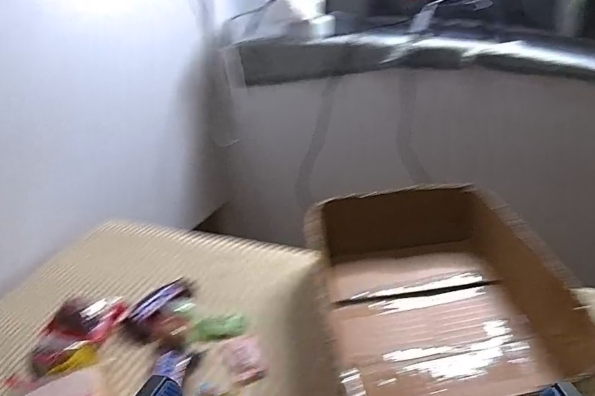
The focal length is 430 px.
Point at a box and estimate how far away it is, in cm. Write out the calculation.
Position in the image: (446, 322)
Opposite edges: (332, 343), (571, 282)
Size in the image = √((571 - 332)² + (343 - 282)²) = 247 px
Physical size ≈ 18.7 cm
Distance = focal length × physical size / size in the image = 430 × 18.7 / 247 = 32.6 cm
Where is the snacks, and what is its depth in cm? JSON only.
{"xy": [175, 365], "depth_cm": 29.6}
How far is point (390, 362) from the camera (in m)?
0.31
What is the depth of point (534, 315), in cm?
32.1
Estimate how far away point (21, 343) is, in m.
0.32
